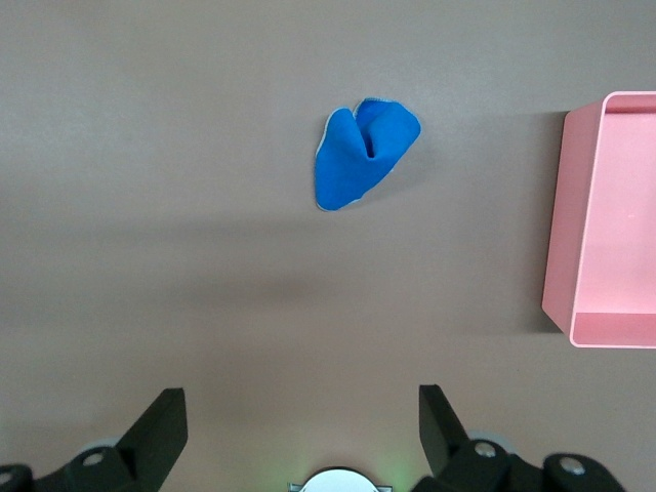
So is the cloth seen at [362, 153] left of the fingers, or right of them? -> right
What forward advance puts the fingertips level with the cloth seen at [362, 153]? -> roughly 34.4 cm
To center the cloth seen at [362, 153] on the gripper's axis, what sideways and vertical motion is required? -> right: 5.3 cm; up: 13.7 cm
